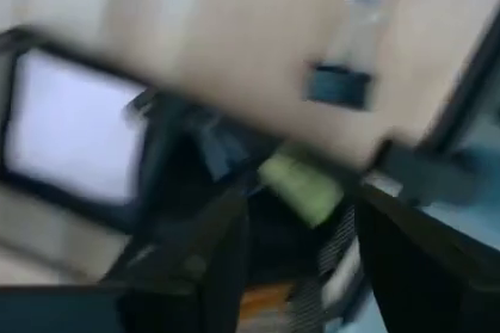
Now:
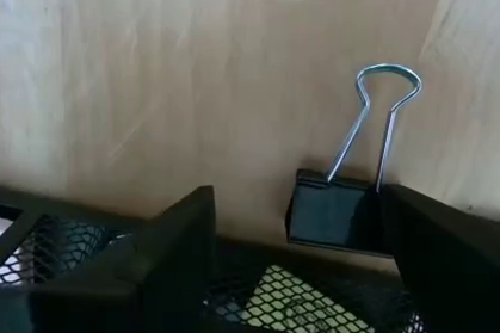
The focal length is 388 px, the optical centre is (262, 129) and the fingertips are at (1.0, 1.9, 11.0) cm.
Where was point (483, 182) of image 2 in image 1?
[406, 117]
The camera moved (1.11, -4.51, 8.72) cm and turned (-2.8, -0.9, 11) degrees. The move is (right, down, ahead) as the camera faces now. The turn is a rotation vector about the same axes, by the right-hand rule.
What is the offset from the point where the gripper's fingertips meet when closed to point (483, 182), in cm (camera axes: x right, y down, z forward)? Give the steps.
Match in image 1: (406, 117)
Lens distortion: small
Without the rotation = (406, 117) rotated by (2.8, 0.9, -11) degrees = (407, 70)
Disparity in y = 70 - 182 = -112 px
Pixels from centre = 70 - 129 = -59 px
Depth = (focal length × move down - pixels from centre × move ahead) / disparity = (388 × (-4.51) - (-59) × 8.72) / (-112) = (-1749.88 - (-514.48)) / (-112) = -1235.4 / (-112) = 11.0 cm
Right of the camera = (x - centre x) × depth / focal length = (483 - 262) × 11.0 / 388 = 6.3 cm
Down from the camera = (y - centre y) × depth / focal length = (182 - 129) × 11.0 / 388 = 1.5 cm
Offset = (right, down, depth) - fingertips = (6.3, 1.5, 11.0) - (1.0, 1.9, 11.0) = (5.3, -0.4, 0.0) cm
Would the fingertips close on that exact spot? no
